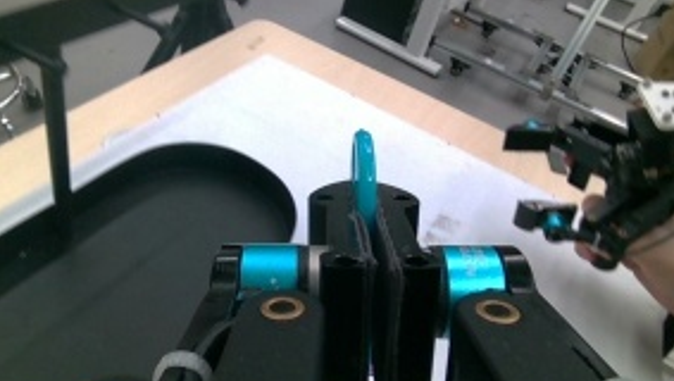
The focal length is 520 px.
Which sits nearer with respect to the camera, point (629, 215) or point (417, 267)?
point (417, 267)

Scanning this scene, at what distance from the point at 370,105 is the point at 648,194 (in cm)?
31.9

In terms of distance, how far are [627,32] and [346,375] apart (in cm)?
343.4

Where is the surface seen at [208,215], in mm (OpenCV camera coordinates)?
(-108, 21, 429)

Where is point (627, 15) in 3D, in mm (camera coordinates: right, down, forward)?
(1747, -1055, 3220)

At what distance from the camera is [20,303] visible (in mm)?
329

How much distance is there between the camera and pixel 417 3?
209.2 cm

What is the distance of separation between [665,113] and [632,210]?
0.231ft

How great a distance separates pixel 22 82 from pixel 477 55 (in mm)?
1666

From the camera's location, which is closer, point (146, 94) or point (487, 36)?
point (146, 94)

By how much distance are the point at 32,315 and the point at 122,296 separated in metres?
0.057

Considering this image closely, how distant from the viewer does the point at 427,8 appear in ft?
6.724

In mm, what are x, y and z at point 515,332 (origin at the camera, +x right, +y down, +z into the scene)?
(23, 18, 67)

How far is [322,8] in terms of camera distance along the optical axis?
239.7 cm

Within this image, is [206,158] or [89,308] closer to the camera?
[89,308]

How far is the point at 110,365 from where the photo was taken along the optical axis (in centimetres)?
31.6

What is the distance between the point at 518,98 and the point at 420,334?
2241 mm

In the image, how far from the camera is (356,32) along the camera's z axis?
7.286ft

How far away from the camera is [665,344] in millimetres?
458

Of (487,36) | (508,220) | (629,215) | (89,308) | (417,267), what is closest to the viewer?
(417,267)

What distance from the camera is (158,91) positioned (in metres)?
0.566

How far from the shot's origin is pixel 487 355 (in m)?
0.063

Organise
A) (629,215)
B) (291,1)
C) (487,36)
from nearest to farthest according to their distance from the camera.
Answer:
(629,215) → (291,1) → (487,36)
